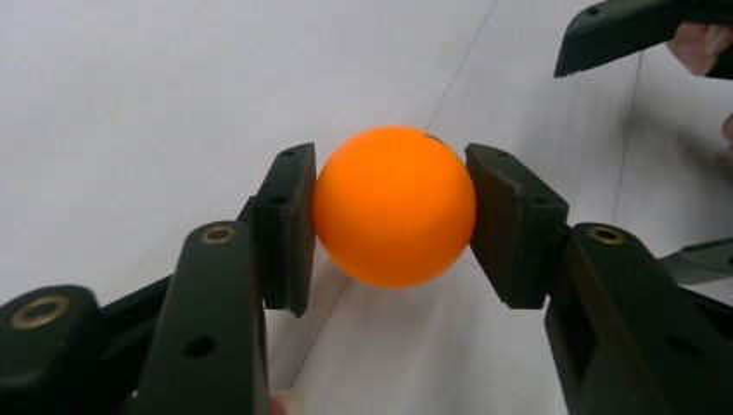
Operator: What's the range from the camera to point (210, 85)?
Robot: In this image, the depth of point (210, 85) is roughly 149 mm.
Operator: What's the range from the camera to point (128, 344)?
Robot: In this image, the depth of point (128, 344) is roughly 61 mm.
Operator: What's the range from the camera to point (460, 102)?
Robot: In this image, the depth of point (460, 102) is roughly 178 mm.
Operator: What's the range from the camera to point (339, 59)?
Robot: In this image, the depth of point (339, 59) is roughly 172 mm.
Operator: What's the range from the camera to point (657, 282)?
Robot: In this image, the depth of point (657, 282) is roughly 58 mm.
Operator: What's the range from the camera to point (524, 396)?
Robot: In this image, the depth of point (524, 396) is roughly 125 mm.
